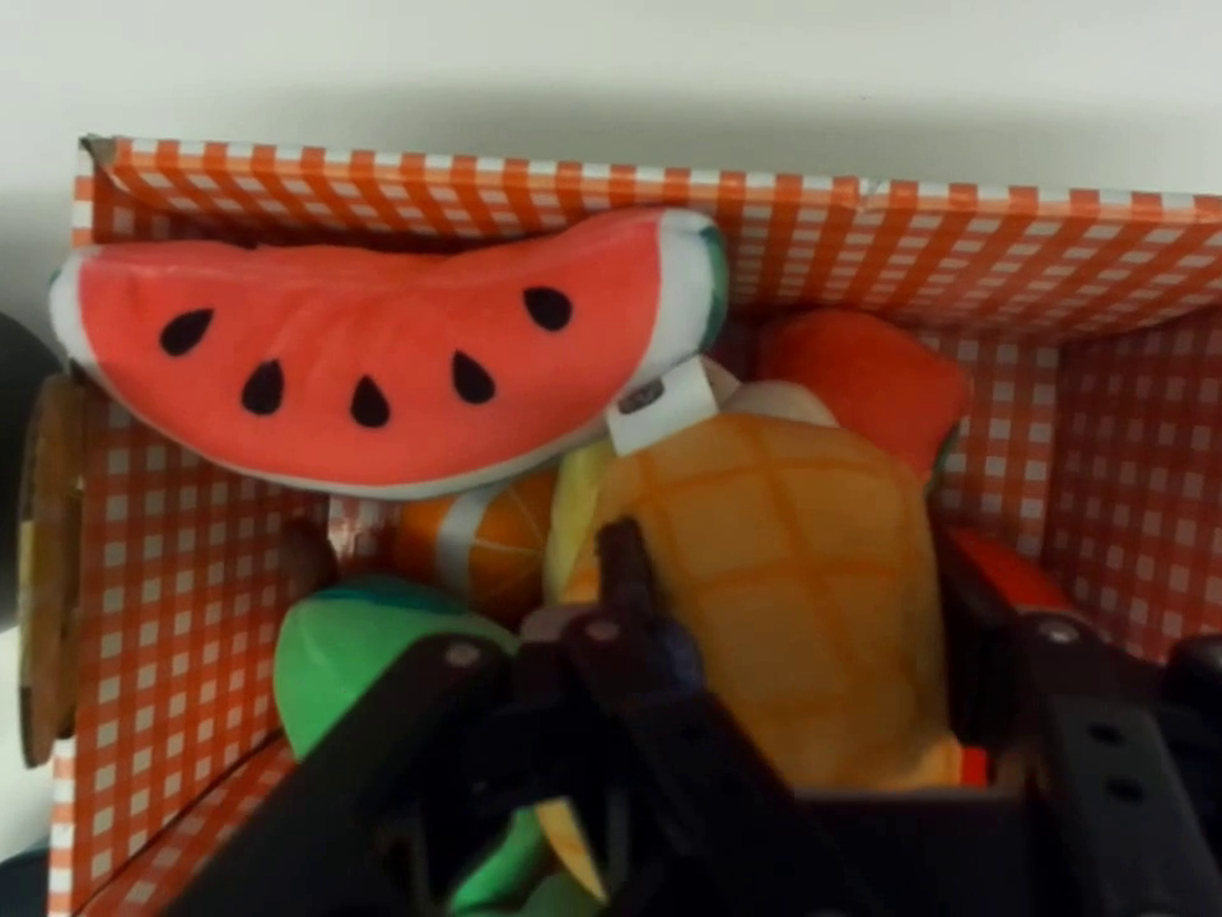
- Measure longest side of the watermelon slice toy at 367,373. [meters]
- Probably 0.123 m.
